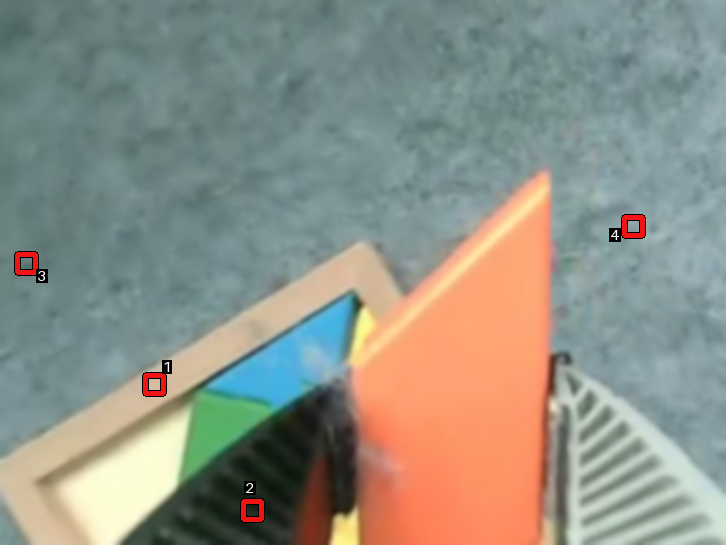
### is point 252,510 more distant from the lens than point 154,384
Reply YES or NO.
NO

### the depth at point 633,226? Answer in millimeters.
231mm

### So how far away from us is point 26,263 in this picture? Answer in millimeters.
248mm

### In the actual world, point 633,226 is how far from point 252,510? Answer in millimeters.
160mm

